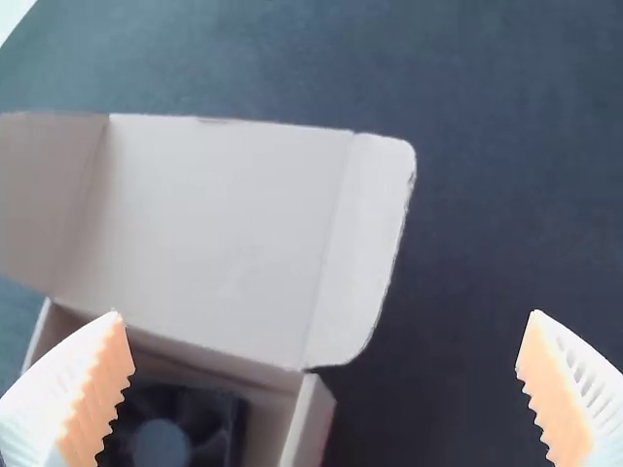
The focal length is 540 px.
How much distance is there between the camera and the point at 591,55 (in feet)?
1.47

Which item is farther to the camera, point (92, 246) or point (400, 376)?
point (400, 376)

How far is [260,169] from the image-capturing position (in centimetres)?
28.5

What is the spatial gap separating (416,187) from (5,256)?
0.967 ft

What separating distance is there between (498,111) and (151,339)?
13.05 inches

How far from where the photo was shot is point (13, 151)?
25.5cm

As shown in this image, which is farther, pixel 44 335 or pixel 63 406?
pixel 44 335

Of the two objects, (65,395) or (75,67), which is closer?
(65,395)

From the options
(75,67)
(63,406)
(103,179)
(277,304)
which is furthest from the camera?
(75,67)

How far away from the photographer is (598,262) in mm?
349

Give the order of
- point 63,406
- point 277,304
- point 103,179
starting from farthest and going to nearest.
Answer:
point 103,179
point 277,304
point 63,406

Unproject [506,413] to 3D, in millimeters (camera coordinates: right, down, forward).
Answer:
(121, 108, 311)

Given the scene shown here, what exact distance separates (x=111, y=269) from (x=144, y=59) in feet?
1.09

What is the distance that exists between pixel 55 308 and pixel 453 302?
259mm

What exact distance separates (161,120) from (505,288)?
25.3 cm

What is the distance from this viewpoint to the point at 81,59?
21.72 inches

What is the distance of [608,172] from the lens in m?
0.38

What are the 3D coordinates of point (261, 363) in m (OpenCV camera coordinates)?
(-0.028, 0.058, 0.256)

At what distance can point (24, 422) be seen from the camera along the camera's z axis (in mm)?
87

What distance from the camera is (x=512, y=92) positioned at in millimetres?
435

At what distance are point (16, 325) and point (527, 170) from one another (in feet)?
1.47

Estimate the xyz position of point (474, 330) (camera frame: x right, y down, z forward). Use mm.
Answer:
(104, 57, 341)

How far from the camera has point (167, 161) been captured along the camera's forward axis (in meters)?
0.30
